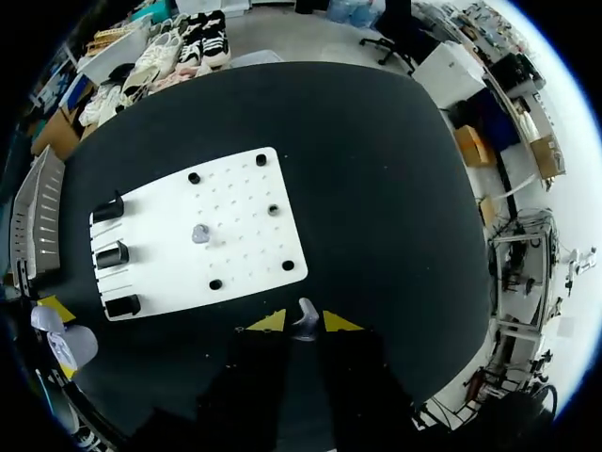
pixel (364, 314) range from camera (mm):
231
pixel (260, 147) z distance from camera (mm):
225
estimated 3D distance, pixel (379, 214) to pixel (453, 263) (mm):
178
